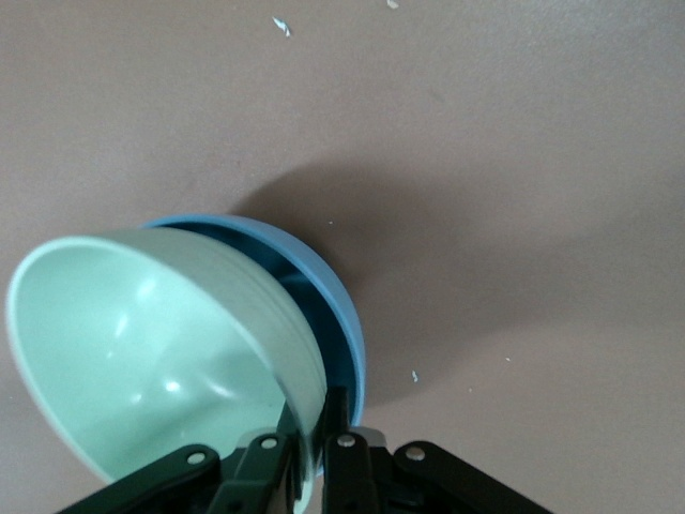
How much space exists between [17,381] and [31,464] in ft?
0.260

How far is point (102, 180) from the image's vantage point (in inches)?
8.97

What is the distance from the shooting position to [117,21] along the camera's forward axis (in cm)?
19.7

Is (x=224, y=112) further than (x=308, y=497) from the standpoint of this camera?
Yes

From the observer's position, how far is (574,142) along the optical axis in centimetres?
16.8

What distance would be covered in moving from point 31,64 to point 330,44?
162mm

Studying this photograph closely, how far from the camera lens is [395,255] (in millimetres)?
202

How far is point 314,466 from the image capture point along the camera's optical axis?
128 millimetres

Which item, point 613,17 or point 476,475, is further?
point 613,17

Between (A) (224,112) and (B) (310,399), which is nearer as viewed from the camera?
(B) (310,399)

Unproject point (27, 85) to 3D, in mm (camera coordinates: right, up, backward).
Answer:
(-170, 93, -220)

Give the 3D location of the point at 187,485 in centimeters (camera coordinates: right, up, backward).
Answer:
(-3.9, -5.6, -10.2)

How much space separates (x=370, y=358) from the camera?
8.80 inches

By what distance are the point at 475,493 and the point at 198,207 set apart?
0.184 meters

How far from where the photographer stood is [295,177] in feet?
0.659

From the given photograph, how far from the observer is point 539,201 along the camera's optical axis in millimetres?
178

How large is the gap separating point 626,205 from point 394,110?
105 mm

